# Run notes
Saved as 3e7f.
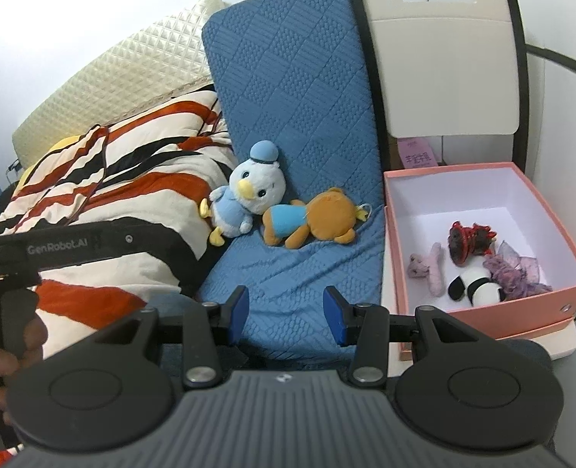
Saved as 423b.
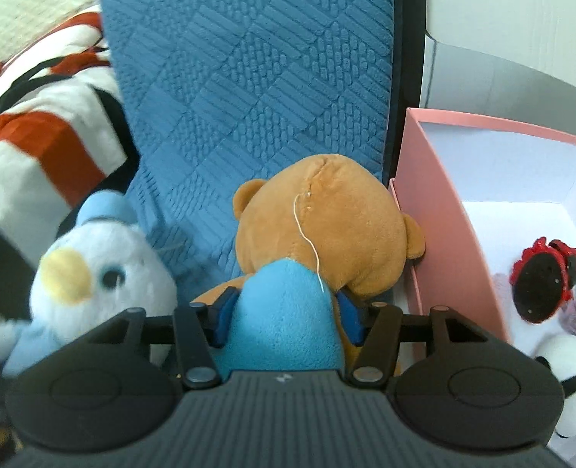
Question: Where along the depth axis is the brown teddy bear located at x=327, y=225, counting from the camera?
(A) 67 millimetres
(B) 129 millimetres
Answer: B

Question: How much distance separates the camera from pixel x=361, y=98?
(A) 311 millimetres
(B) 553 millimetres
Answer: A

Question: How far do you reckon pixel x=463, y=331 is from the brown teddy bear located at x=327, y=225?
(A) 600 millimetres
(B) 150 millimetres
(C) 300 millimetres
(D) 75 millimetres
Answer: D

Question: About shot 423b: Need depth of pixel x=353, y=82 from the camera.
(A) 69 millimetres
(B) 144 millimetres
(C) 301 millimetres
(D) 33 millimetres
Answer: C

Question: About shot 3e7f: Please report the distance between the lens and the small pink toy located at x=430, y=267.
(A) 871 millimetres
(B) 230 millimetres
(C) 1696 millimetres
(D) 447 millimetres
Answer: D

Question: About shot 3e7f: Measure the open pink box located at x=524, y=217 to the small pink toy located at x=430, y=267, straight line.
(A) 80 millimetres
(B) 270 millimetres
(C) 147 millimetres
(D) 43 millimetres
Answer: B

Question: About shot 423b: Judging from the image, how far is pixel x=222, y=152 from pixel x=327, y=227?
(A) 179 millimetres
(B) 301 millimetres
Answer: B

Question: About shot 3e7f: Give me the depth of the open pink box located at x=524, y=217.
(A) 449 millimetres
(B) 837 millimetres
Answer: A

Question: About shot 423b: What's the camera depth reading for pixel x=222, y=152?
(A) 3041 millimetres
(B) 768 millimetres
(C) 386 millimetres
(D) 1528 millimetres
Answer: C

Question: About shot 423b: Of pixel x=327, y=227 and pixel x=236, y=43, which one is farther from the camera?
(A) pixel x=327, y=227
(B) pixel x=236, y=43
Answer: B

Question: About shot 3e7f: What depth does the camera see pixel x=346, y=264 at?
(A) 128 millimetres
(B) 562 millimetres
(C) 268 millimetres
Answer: B

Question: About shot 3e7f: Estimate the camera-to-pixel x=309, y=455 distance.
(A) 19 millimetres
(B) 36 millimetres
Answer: B

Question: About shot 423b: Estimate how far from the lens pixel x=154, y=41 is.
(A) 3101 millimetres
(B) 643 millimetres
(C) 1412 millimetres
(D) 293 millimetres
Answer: D

